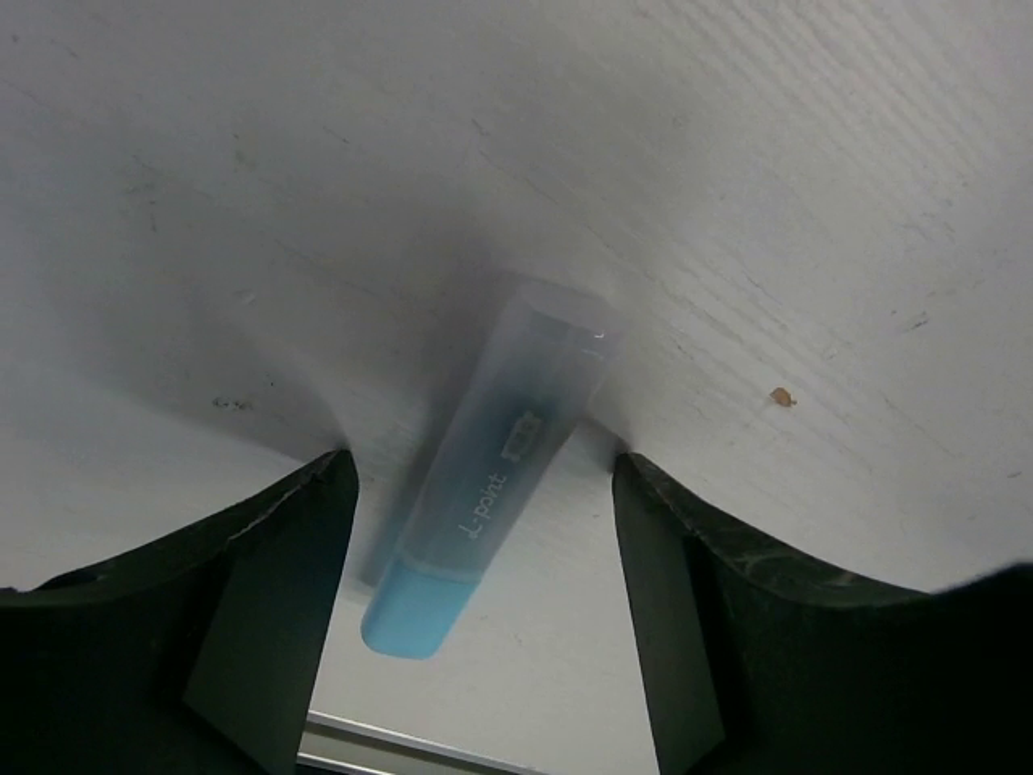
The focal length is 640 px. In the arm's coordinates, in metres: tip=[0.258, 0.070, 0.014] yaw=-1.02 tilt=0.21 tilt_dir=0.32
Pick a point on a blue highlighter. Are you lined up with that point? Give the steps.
Blue highlighter: at (502, 436)
Where the gripper would land: (481, 465)
Offset right in the image: about 0.005 m
Offset up in the image: about 0.022 m
Image right, in the arm's axes = (cos(yaw), sin(yaw)) = (cos(-1.02), sin(-1.02)) = (0.523, -0.852)
Image up, in the arm's axes = (-sin(yaw), cos(yaw)) = (0.852, 0.523)
Move = offset right * image right + offset up * image up = 0.005 * (0.523, -0.852) + 0.022 * (0.852, 0.523) = (0.021, 0.007) m
Goal = tip + move = (0.258, 0.070) + (0.021, 0.007) = (0.279, 0.077) m
Length of the move = sqrt(0.021^2 + 0.007^2) = 0.022 m
Lined up (within 0.02 m)? 0.022 >= 0.02, so no
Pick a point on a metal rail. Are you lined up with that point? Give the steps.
Metal rail: at (404, 749)
Where the gripper would land: (481, 465)
Offset right in the image: about -0.039 m
Offset up in the image: about -0.180 m
Image right, in the arm's axes = (cos(yaw), sin(yaw)) = (cos(-1.02), sin(-1.02)) = (0.523, -0.852)
Image up, in the arm's axes = (-sin(yaw), cos(yaw)) = (0.852, 0.523)
Move = offset right * image right + offset up * image up = -0.039 * (0.523, -0.852) + (-0.180) * (0.852, 0.523) = (-0.174, -0.061) m
Goal = tip + move = (0.258, 0.070) + (-0.174, -0.061) = (0.084, 0.009) m
Length of the move = sqrt((-0.174)^2 + (-0.061)^2) = 0.184 m
Lined up (within 0.02 m)? 0.184 >= 0.02, so no
